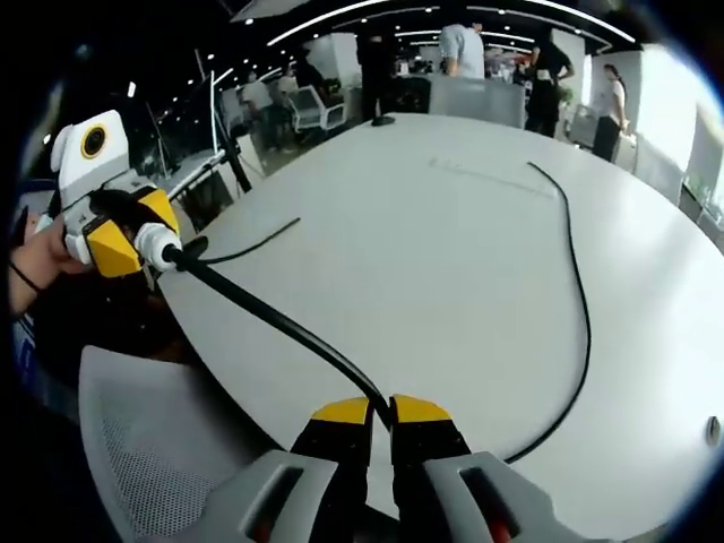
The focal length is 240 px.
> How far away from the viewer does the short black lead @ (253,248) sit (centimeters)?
Around 39.5 cm
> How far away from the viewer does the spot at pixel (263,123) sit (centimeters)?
Around 306.9 cm
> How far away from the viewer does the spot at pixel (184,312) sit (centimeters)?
Around 32.1 cm
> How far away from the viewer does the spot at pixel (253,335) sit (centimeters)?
Around 27.5 cm
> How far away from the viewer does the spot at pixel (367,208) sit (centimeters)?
Around 41.3 cm
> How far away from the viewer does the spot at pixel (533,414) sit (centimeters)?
Around 16.3 cm
